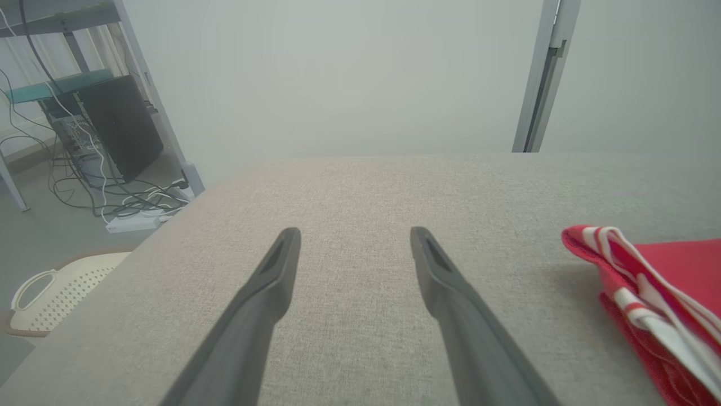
measured depth of the spot at pixel [237, 135]: 31 in
camera depth of the spot at pixel [432, 47]: 23 in
the garment seen at [659, 282] camera distance: 6 in
the garment seen at [659, 282] distance from the spot at pixel [432, 47]: 23 in
distance from camera to the spot at pixel [547, 92]: 24 in
range offset the spot at pixel [129, 127] behind the spot at pixel [523, 287]: 48 in
range the spot at pixel [145, 384] to the spot at pixel [129, 127]: 67 in
range to the spot at pixel [73, 146]: 49 in
